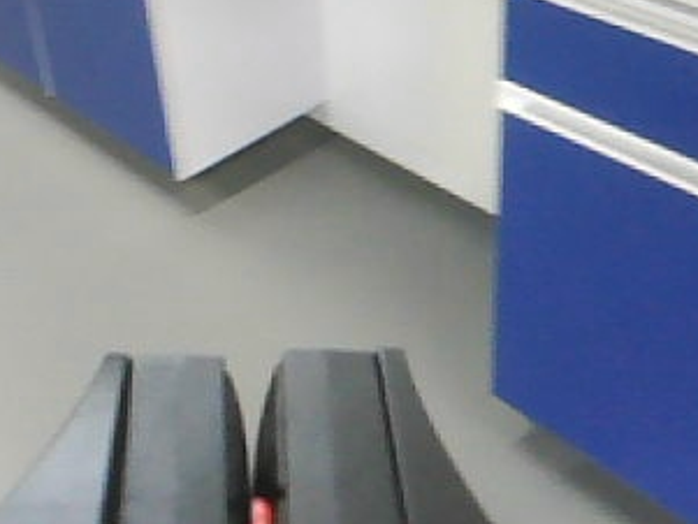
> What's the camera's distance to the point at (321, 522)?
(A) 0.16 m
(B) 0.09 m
(B)
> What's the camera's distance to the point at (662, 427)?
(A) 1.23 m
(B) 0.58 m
(A)
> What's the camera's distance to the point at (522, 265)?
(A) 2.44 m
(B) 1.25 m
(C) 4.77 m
(B)
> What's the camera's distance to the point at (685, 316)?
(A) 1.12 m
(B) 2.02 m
(A)
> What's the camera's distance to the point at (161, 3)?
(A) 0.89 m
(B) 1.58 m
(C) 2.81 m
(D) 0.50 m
(B)
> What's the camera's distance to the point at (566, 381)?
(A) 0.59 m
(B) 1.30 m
(B)
